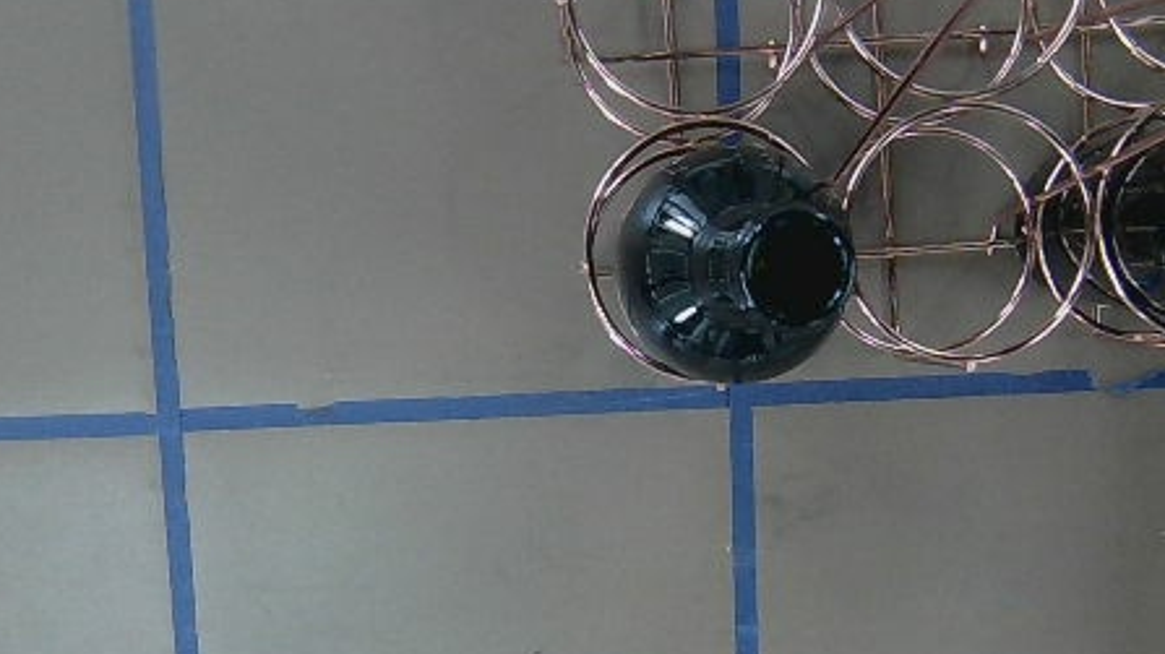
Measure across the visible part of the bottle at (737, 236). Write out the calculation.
Real size ≈ 7.1 cm
Edges: (737, 147), (737, 381)
Size in pixels = 381 - 147 = 234 px
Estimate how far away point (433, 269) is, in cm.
51.2
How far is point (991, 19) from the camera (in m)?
0.51
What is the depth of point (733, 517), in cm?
52.7
